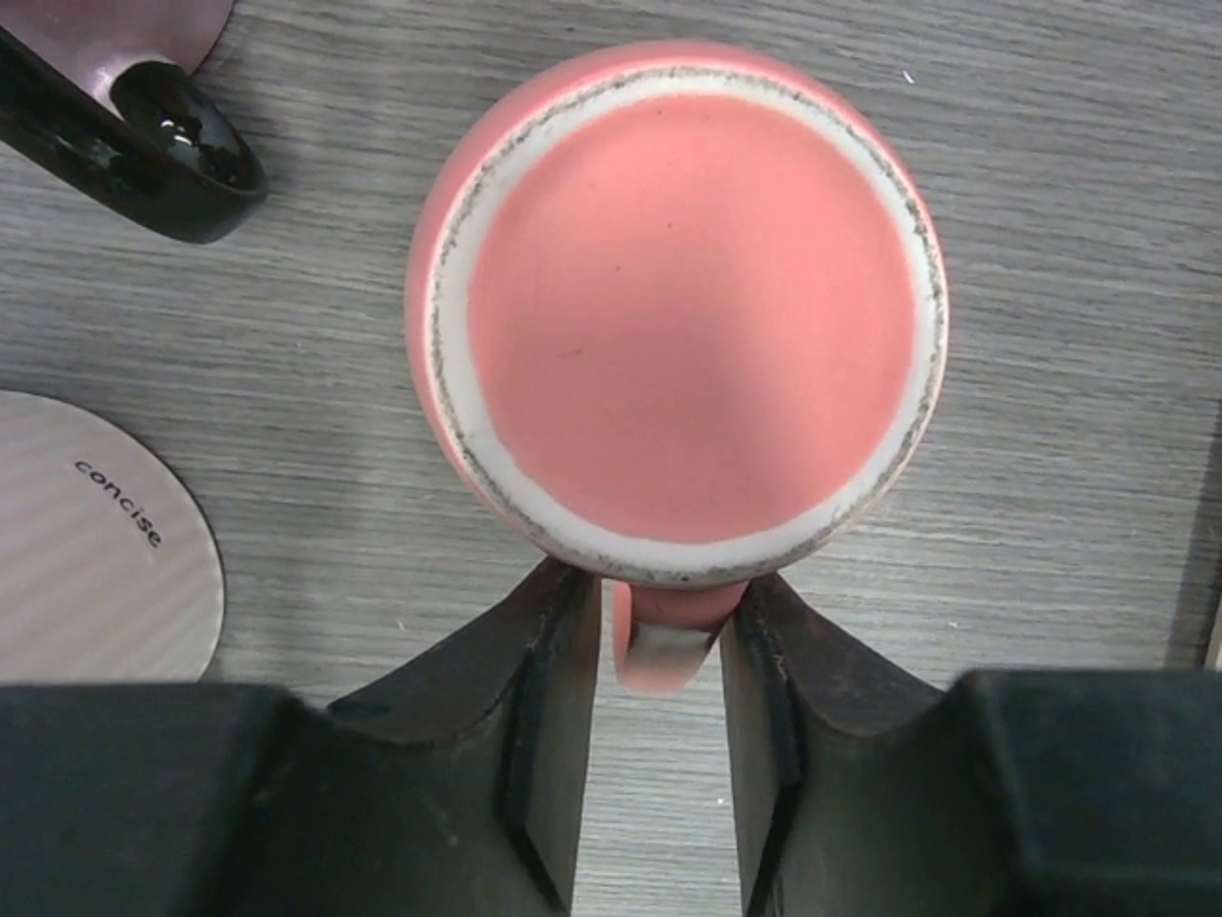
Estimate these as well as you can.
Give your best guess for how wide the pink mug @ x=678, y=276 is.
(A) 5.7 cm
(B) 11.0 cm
(A)
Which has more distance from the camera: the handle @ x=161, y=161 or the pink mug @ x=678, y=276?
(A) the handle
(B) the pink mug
(A)
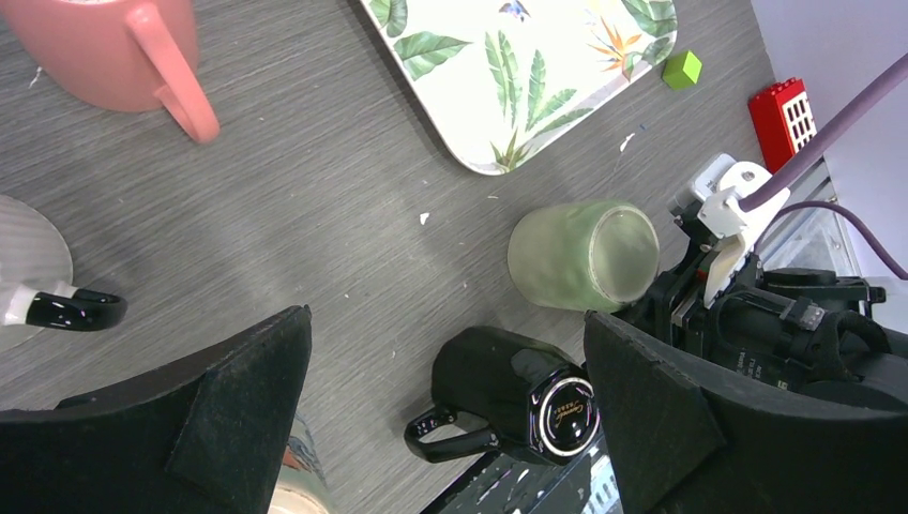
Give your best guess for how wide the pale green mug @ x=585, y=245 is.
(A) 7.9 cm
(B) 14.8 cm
(A)
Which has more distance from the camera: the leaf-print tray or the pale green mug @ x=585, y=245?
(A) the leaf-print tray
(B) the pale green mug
(A)
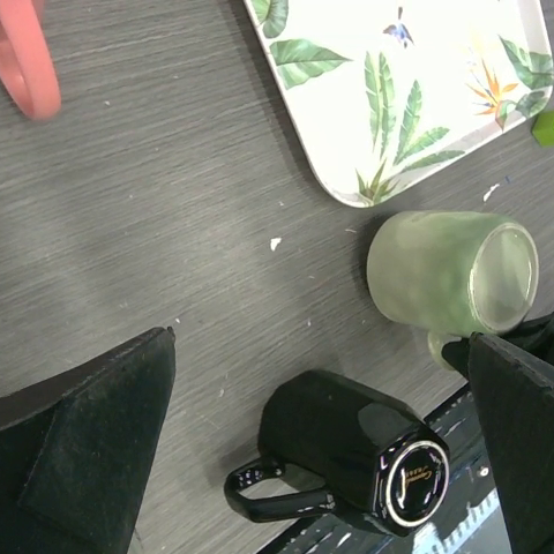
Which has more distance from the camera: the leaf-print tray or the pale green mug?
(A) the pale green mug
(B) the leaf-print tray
(B)
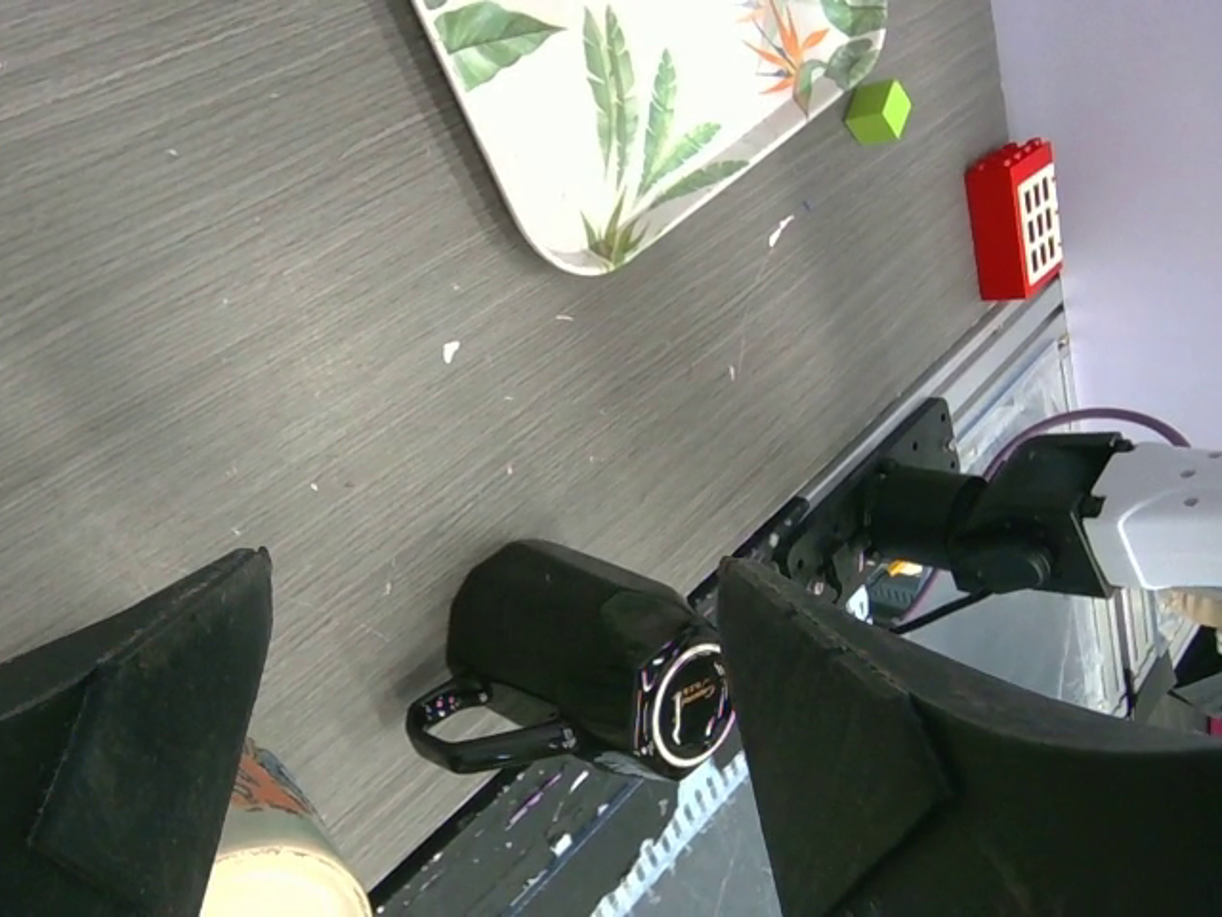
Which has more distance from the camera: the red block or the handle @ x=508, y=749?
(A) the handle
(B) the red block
(B)
